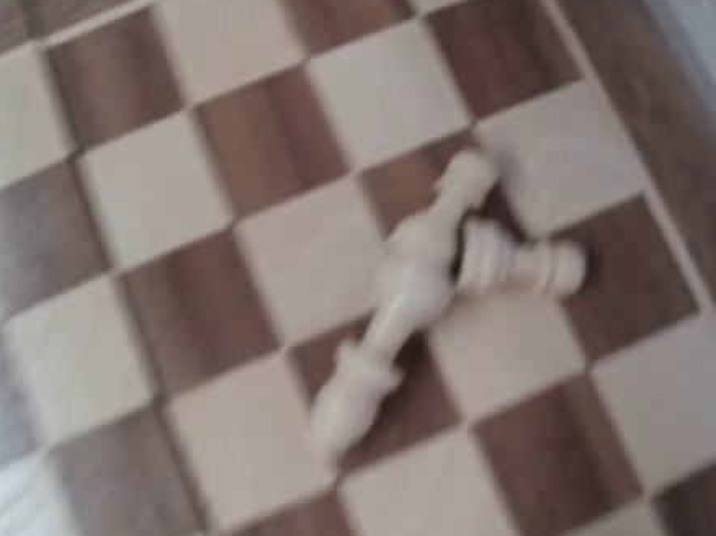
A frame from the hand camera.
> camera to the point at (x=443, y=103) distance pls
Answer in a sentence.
The point at (x=443, y=103) has a depth from the camera of 19.2 centimeters.
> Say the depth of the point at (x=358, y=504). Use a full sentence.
The distance between the camera and the point at (x=358, y=504) comes out to 17.3 centimeters.
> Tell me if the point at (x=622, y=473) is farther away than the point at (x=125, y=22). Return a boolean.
False
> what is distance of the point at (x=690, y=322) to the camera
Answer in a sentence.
From the lens, the point at (x=690, y=322) is about 18.0 centimeters away.
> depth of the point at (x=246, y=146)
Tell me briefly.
The point at (x=246, y=146) is at a depth of 19.1 centimeters.
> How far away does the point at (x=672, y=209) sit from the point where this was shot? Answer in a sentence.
By my estimate, the point at (x=672, y=209) is 18.6 centimeters from the camera.
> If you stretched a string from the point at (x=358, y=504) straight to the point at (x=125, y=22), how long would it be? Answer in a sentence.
In the real scene, the point at (x=358, y=504) and the point at (x=125, y=22) are separated by 12.8 centimeters, point to point.
